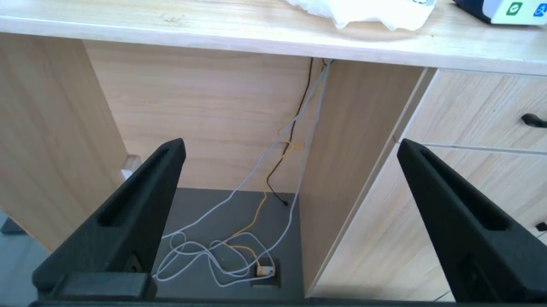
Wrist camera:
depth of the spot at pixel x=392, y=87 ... 48.6 centimetres.
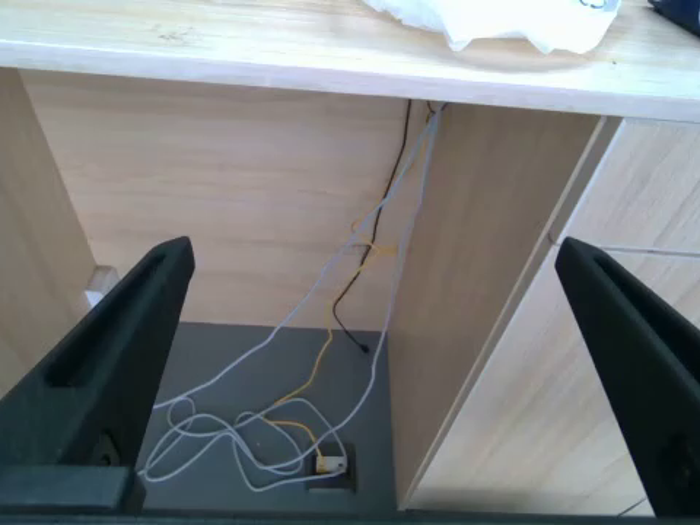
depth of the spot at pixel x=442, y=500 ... 95.4 centimetres.
